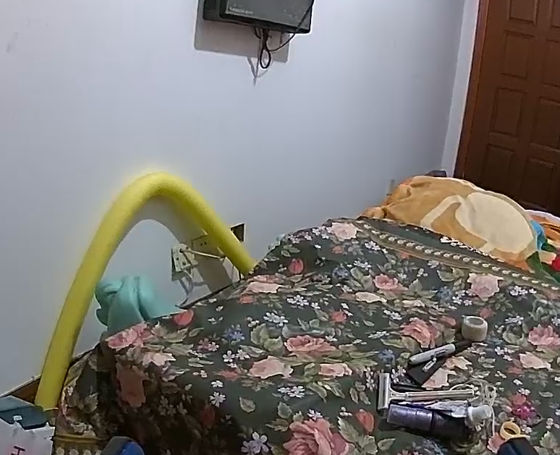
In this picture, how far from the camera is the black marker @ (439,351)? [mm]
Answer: About 517 millimetres from the camera.
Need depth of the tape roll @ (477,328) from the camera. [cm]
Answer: It's about 56.5 centimetres away.
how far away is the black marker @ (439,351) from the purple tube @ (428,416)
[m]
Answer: That's roughly 0.139 metres.
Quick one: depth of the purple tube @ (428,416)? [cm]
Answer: About 39.3 centimetres.
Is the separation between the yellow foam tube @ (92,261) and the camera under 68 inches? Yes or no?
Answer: Yes.
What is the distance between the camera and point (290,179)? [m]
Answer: 1.681 metres or so.
